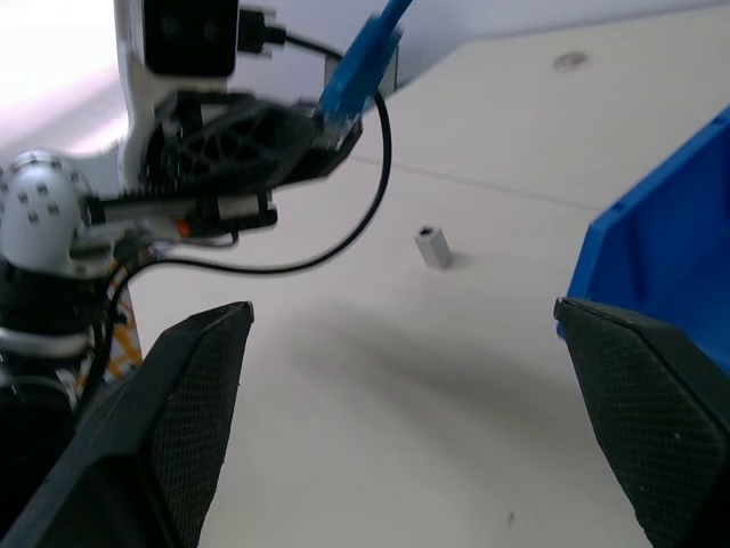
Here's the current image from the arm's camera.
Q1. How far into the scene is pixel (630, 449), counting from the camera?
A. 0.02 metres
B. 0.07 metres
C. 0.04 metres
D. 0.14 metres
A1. B

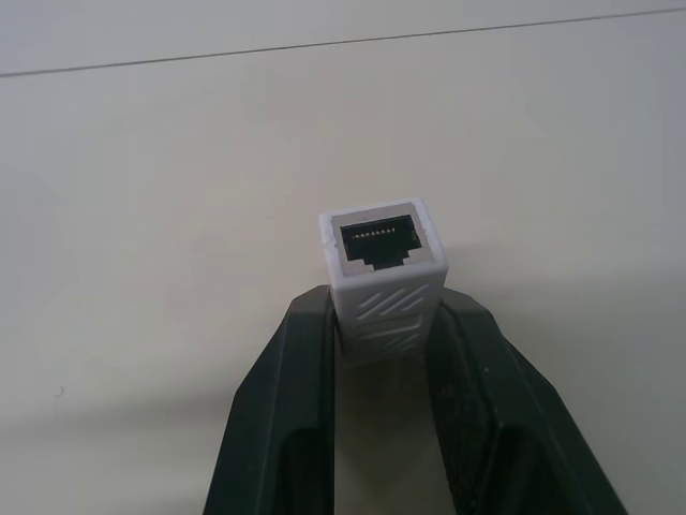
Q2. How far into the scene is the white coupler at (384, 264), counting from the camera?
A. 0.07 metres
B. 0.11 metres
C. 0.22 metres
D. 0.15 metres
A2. A

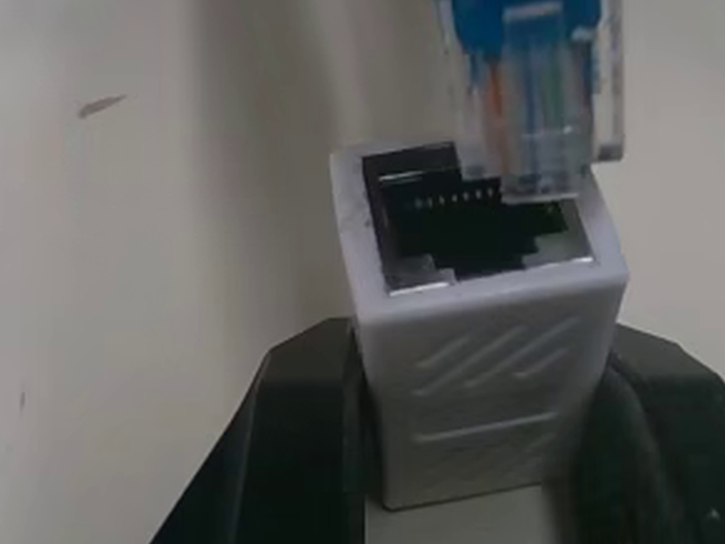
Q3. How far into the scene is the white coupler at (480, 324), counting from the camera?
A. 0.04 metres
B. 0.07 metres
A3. B

